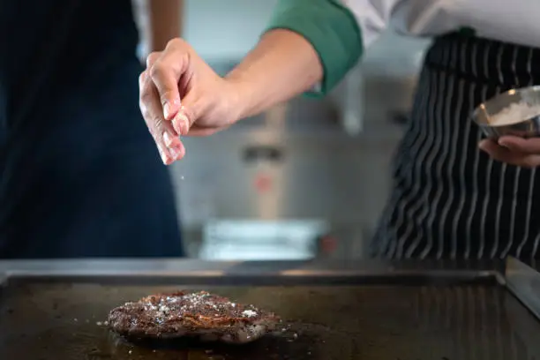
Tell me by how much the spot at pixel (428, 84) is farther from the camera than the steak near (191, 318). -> by 0.51 m
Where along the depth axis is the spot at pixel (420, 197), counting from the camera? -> 1.81 m from the camera.
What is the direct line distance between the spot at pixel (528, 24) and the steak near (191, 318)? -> Around 0.66 m.
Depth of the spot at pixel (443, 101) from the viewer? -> It's roughly 1.80 m from the lens.
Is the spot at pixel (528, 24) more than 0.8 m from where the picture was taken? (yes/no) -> Yes.
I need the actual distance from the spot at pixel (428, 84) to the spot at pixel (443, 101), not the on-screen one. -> approx 0.08 m
